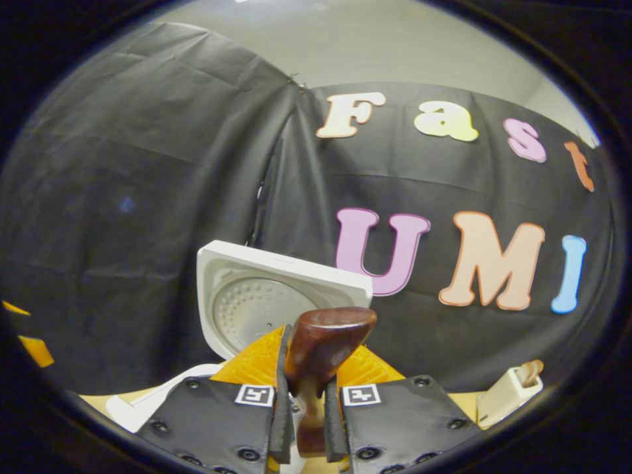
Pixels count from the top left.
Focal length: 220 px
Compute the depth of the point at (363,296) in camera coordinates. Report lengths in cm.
Maybe 19.8 centimeters.
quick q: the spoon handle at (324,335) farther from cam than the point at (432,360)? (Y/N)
N
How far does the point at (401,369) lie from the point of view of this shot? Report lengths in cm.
It's roughly 53.0 centimeters from the lens.
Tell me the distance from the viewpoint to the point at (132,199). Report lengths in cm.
Roughly 48.4 centimeters from the viewpoint.
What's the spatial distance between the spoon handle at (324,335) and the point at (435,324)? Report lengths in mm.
~640 millimeters
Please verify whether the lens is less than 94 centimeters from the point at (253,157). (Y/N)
Y
